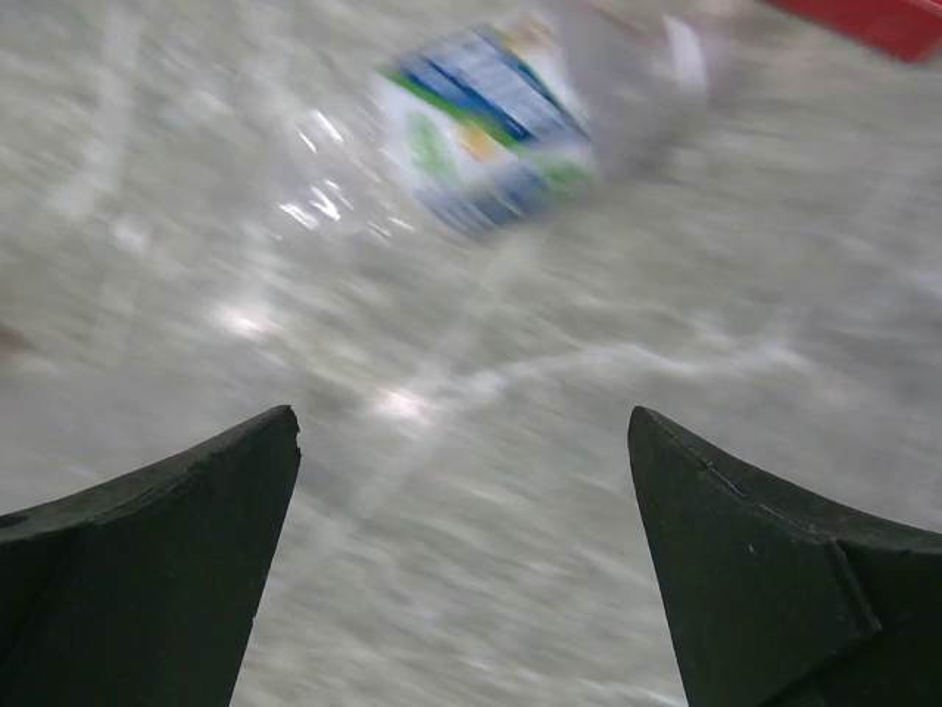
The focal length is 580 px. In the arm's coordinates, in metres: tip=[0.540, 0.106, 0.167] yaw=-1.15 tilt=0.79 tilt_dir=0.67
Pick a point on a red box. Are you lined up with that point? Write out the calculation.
Red box: at (901, 28)
Spot straight below the gripper: (545, 353)
Gap right in the image ≈ 0.141 m
Gap up in the image ≈ 0.133 m
Image right, in the arm's axes = (cos(yaw), sin(yaw)) = (cos(-1.15), sin(-1.15)) = (0.408, -0.913)
Image up, in the arm's axes = (-sin(yaw), cos(yaw)) = (0.913, 0.408)
Move = gap right · image right + gap up · image up = 0.141 · (0.408, -0.913) + 0.133 · (0.913, 0.408) = (0.179, -0.074) m
New position = tip + move = (0.540, 0.106) + (0.179, -0.074) = (0.719, 0.032) m
Length of the move = √(0.179² + (-0.074)²) = 0.194 m
Lined up (within 0.02 m)? 0.194 ≥ 0.02, so no
